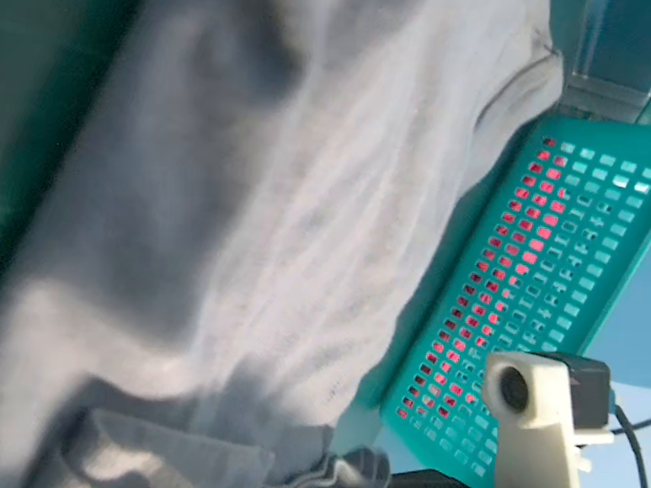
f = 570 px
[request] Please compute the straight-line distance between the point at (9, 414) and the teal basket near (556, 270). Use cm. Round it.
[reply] 48
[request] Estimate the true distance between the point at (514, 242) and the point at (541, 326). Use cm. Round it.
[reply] 6
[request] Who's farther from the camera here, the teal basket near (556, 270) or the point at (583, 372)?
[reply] teal basket near (556, 270)
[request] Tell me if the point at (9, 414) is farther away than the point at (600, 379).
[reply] no
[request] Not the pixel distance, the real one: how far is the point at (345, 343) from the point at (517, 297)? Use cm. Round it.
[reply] 34
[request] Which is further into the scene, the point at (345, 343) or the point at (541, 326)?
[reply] point at (541, 326)
